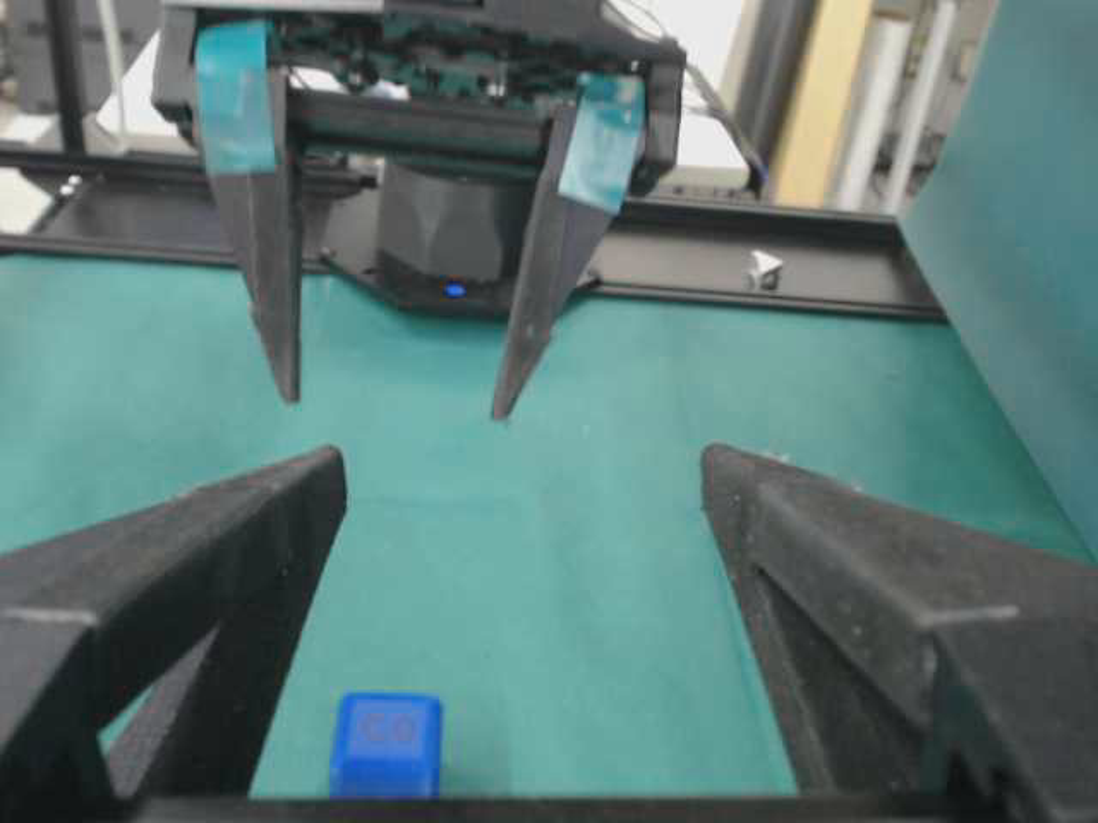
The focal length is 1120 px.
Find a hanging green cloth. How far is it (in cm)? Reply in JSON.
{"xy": [1013, 225], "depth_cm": 73.6}
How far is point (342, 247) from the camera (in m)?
0.762
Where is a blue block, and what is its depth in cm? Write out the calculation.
Position in the image: (386, 741)
Opposite edges: (333, 744), (440, 744)
Span in pixels = 440 - 333 = 107 px
Actual span ≈ 3.9 cm
Depth = focal length · actual span / span in pixels = 1120 · 3.9 / 107 = 40.8 cm
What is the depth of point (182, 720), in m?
0.120
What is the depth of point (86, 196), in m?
0.794
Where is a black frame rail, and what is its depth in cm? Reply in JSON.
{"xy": [772, 282], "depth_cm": 81.6}
